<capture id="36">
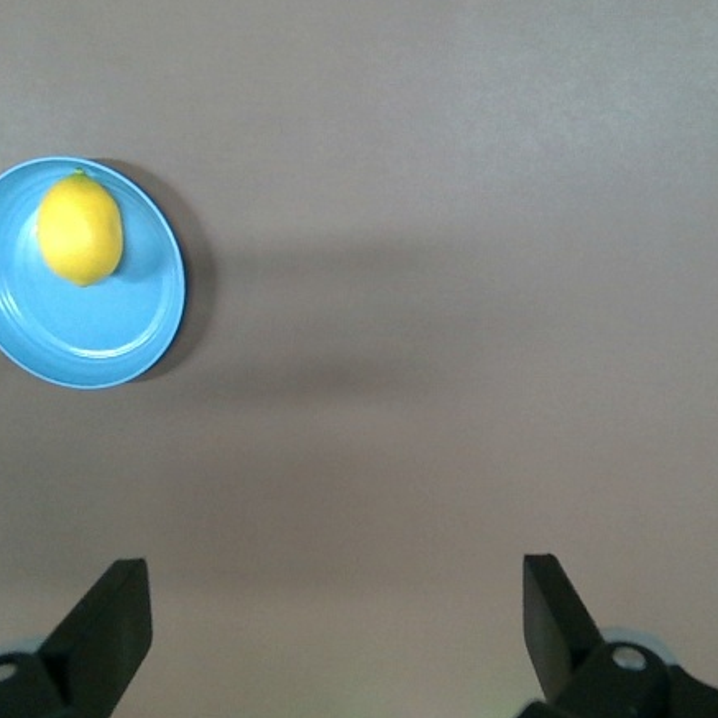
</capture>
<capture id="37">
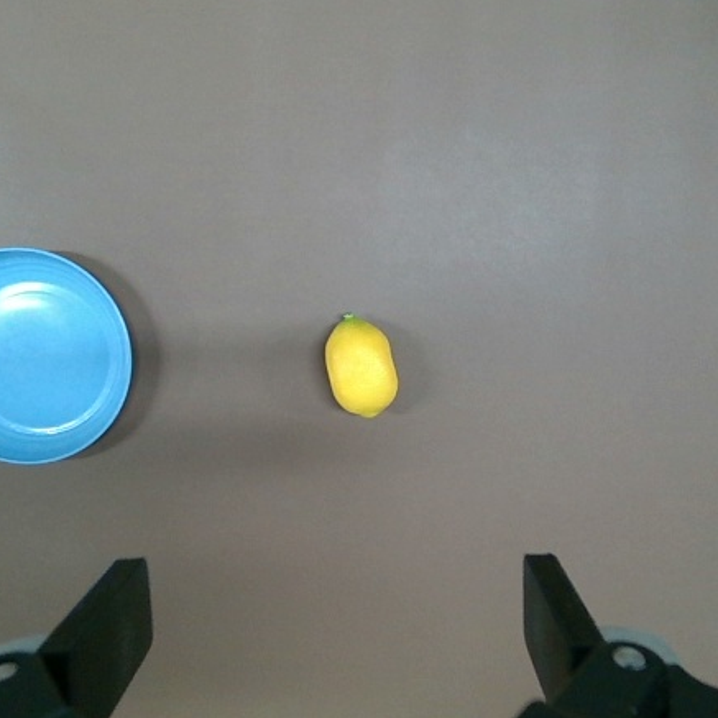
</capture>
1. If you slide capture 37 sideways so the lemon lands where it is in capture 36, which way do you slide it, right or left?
left
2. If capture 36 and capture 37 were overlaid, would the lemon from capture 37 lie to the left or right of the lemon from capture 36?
right
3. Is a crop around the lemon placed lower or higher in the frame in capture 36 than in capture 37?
higher
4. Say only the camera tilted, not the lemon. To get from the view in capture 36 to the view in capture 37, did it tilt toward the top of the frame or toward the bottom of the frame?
toward the top of the frame
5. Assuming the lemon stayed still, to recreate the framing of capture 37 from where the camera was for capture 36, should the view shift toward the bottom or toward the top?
toward the top
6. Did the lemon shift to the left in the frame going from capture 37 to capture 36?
yes
